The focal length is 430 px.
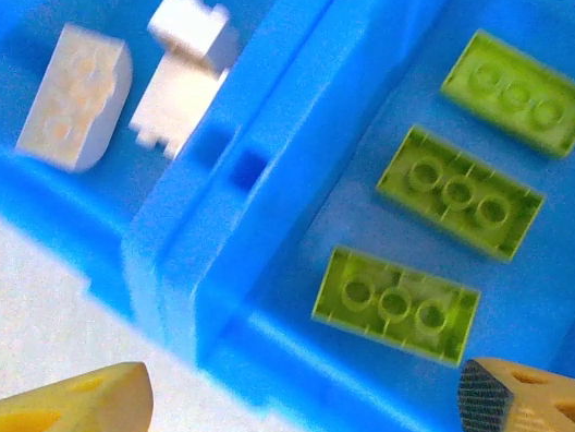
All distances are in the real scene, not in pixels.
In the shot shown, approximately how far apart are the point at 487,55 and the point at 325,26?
0.423ft

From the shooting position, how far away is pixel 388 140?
20.8cm

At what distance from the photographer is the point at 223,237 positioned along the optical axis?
0.10 meters

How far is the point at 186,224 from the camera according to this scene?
101 mm

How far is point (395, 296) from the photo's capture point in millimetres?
180

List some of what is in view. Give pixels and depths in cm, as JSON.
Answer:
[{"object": "blue tray", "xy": [283, 178], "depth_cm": 11.6}]

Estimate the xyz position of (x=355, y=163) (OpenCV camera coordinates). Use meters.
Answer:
(0.033, -0.026, 0.208)

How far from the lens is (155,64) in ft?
0.74

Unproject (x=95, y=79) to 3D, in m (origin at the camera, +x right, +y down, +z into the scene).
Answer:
(-0.090, -0.064, 0.203)

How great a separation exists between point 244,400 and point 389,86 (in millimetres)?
149

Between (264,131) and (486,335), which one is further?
(486,335)

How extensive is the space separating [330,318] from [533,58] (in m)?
0.16

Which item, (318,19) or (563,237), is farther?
(563,237)

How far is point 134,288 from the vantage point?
118 millimetres

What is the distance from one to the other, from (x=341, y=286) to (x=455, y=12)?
14.8 cm

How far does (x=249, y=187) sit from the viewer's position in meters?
0.10

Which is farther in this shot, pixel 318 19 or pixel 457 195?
pixel 457 195

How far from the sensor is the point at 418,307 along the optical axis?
0.581 ft
